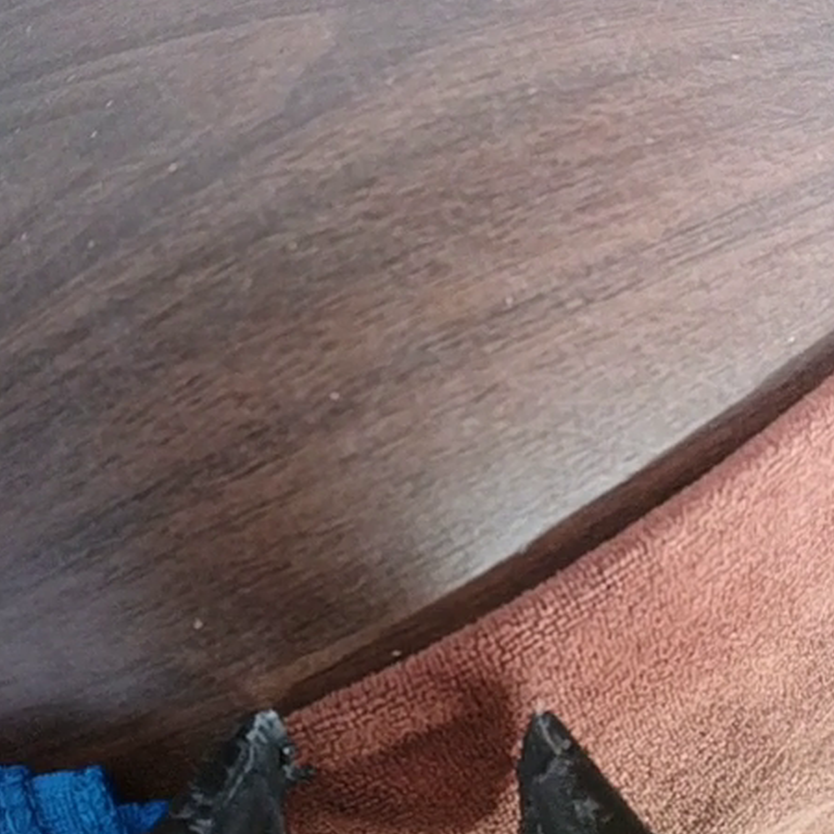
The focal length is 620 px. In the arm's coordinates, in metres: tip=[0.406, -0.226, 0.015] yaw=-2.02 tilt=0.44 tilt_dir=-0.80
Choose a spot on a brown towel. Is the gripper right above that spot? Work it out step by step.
Brown towel: pixel (753, 657)
Spot straight below the gripper: (398, 743)
Error right in the picture ≈ 0.072 m
Error up in the picture ≈ 0.006 m
Picture right, in the arm's axes = (cos(yaw), sin(yaw)) = (cos(-2.02), sin(-2.02)) = (-0.434, -0.901)
Picture up, in the arm's axes = (-sin(yaw), cos(yaw)) = (0.901, -0.434)
Move = error right × picture right + error up × picture up = 0.072 × (-0.434, -0.901) + 0.006 × (0.901, -0.434) = (-0.026, -0.067) m
Target = tip + move = (0.406, -0.226) + (-0.026, -0.067) = (0.380, -0.293) m
Distance to move = √((-0.026)² + (-0.067)²) = 0.072 m
Lined up (within 0.02 m)? 0.072 ≥ 0.02, so no
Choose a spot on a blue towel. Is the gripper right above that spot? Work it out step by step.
Blue towel: pixel (76, 805)
Spot straight below the gripper: (398, 743)
Error right in the picture ≈ -0.052 m
Error up in the picture ≈ -0.009 m
Picture right, in the arm's axes = (cos(yaw), sin(yaw)) = (cos(-2.02), sin(-2.02)) = (-0.434, -0.901)
Picture up, in the arm's axes = (-sin(yaw), cos(yaw)) = (0.901, -0.434)
Move = error right × picture right + error up × picture up = -0.052 × (-0.434, -0.901) + (-0.009) × (0.901, -0.434) = (0.014, 0.051) m
Target = tip + move = (0.406, -0.226) + (0.014, 0.051) = (0.420, -0.175) m
Distance to move = √(0.014² + 0.051²) = 0.053 m
Lined up (within 0.02 m)? 0.053 ≥ 0.02, so no
